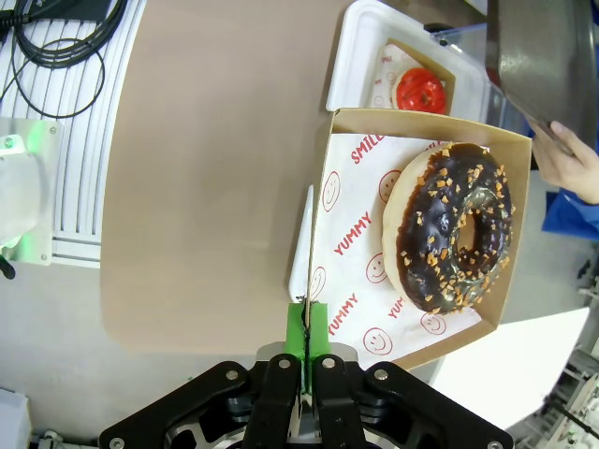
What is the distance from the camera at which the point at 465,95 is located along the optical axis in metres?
0.502

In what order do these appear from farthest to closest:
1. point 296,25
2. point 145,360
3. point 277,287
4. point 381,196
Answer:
1. point 145,360
2. point 277,287
3. point 296,25
4. point 381,196

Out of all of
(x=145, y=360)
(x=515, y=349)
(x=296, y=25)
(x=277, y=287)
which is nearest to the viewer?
(x=296, y=25)

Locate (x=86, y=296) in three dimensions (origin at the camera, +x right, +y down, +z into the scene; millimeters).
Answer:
(-757, 227, 1020)

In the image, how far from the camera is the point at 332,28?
40.3 centimetres

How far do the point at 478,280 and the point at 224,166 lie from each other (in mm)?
328

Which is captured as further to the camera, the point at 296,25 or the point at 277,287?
the point at 277,287

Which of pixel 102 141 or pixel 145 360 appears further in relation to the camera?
pixel 145 360

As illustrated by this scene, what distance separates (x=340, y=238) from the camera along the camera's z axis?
0.154 meters

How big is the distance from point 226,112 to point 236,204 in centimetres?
11.7

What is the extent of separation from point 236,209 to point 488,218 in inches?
12.84

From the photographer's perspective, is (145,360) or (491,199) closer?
(491,199)

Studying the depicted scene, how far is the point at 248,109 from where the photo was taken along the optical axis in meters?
0.399

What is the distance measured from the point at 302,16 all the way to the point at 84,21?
1.146 ft

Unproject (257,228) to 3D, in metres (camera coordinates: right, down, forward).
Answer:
(-0.056, -0.004, 0.447)

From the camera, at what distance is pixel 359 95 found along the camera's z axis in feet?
1.436

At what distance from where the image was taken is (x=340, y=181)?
0.149 m

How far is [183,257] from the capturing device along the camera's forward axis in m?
0.421

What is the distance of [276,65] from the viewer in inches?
15.51

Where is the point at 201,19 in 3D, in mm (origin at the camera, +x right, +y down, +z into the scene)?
(-120, -259, 344)

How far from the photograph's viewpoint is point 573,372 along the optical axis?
323.0 cm

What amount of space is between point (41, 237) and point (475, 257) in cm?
58.9

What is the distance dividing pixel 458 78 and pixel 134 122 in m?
0.495
